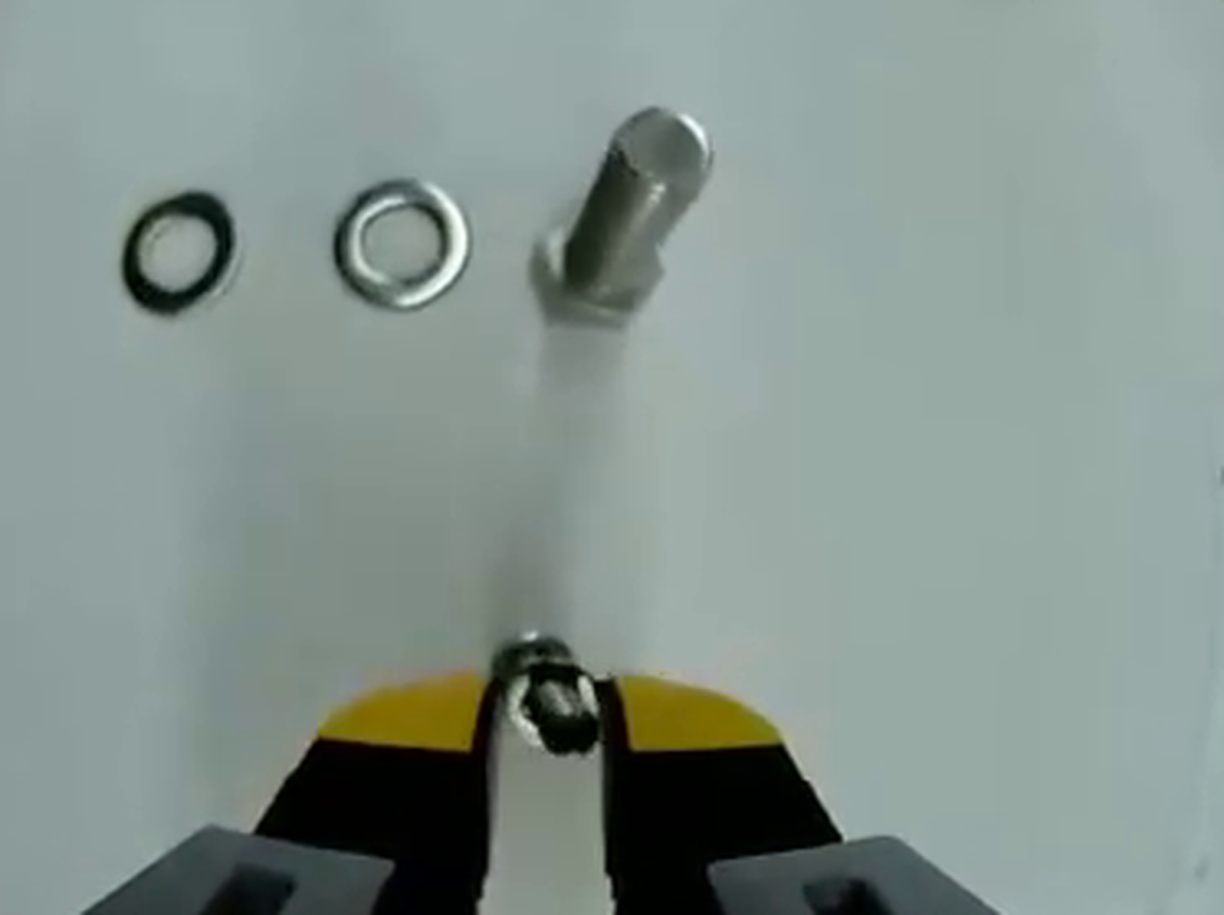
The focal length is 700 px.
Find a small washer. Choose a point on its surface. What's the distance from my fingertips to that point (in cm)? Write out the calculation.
Where the fingertips would meet: at (543, 693), depth ≈ 12.5 cm
Small washer: at (388, 293), depth ≈ 17.2 cm
Ahead = object depth - fingertip depth = 17.2 - 12.5 = 4.7 cm
Right of the fingertips ≈ -3.8 cm
Down from the fingertips ≈ -8.2 cm
Total distance = sqrt(ahead^2 + right^2 + down^2) = sqrt(4.7^2 + (-3.8)^2 + (-8.2)^2) = 10.2 cm
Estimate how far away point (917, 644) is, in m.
0.17
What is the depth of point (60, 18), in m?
0.18
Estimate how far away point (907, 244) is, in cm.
19.6
